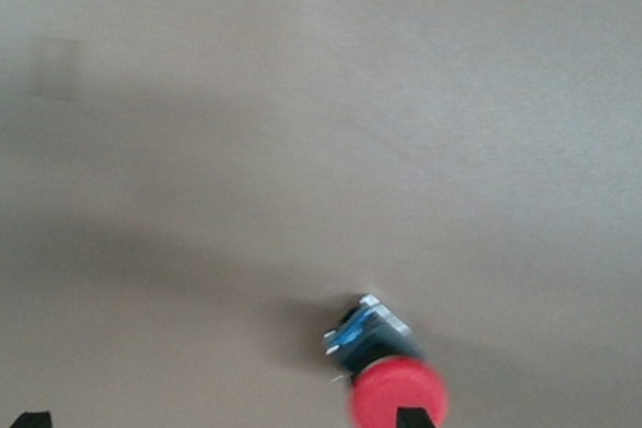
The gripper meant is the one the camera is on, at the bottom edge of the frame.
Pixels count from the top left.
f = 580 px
Is the red button near (395, 383) less than 220 millimetres from the gripper's fingertips? Reply YES or NO.
YES.
